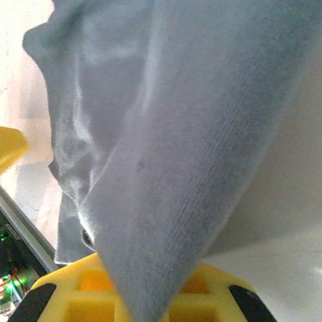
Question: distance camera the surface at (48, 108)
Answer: ~25.8 centimetres.

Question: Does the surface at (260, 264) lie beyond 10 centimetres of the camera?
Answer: Yes.

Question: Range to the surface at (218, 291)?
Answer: ~6.3 centimetres.

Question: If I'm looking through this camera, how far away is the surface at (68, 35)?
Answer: ~19.5 centimetres.

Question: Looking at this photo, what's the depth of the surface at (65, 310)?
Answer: ~5.4 centimetres.

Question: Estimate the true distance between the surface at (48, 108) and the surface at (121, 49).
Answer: ~13.2 centimetres.

